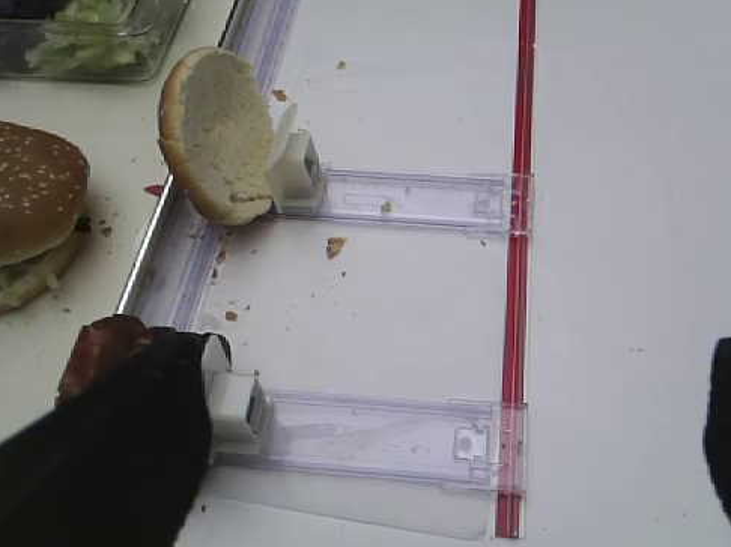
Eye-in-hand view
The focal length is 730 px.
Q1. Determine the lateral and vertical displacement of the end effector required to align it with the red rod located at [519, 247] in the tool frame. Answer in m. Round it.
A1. To center the red rod located at [519, 247] on the tool axis, the gripper moves 0.03 m right and 0.10 m down.

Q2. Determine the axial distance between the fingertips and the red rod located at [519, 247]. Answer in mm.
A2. 252 mm ahead.

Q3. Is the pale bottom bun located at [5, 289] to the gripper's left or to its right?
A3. That's left.

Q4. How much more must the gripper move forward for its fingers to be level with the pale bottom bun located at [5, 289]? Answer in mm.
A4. 210 mm in the pointing direction.

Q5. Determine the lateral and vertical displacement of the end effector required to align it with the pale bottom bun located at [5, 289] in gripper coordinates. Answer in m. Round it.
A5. The gripper should go 0.21 m left and 0.10 m down.

